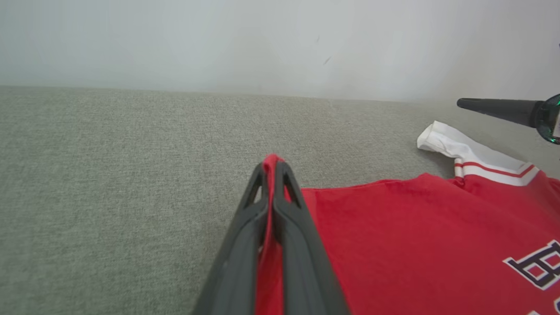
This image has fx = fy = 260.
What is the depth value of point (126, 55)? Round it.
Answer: 13 inches
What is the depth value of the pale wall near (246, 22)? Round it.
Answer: 14 inches
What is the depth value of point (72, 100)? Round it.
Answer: 8 inches
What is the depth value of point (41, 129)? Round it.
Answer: 7 inches
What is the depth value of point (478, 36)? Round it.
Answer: 22 inches
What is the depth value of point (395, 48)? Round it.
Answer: 19 inches
